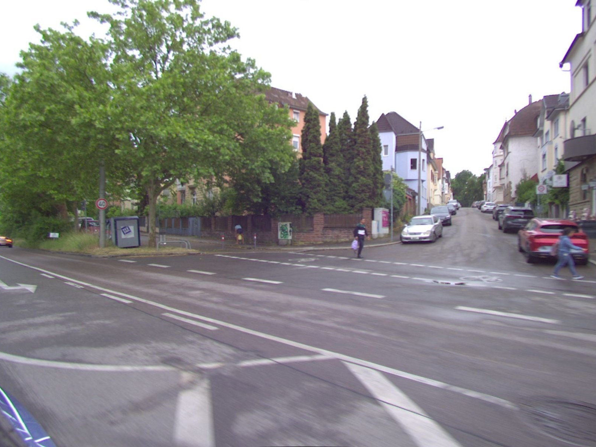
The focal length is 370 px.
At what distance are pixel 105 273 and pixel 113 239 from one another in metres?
11.6

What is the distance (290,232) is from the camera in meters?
22.0

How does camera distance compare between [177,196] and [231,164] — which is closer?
[231,164]

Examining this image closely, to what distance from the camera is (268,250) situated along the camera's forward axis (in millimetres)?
19480

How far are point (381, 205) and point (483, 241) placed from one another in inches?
296

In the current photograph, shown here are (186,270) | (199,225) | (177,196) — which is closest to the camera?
(186,270)

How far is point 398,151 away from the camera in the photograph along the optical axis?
48.6 meters

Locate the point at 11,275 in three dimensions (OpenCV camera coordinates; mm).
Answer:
(-9386, 1639, 12419)

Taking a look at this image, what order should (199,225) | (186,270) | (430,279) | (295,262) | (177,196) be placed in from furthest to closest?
(177,196) > (199,225) > (295,262) > (186,270) > (430,279)

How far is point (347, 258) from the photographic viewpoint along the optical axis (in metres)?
15.6

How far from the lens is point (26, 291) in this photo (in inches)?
351

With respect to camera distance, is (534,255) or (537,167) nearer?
(534,255)

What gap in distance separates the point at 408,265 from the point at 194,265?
780 centimetres

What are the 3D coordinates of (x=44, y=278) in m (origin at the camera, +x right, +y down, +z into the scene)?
(-7.47, 1.58, 11.14)

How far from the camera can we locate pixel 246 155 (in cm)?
1993

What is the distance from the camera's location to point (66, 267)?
1459cm

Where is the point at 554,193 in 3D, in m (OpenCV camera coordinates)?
(18.93, -2.16, 27.02)

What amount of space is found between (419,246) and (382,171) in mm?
8430

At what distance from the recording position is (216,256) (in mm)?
17430

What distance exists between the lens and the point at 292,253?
18147 millimetres

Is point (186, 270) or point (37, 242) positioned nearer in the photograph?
point (186, 270)

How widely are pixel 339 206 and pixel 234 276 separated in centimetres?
1233

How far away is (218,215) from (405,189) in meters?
18.1
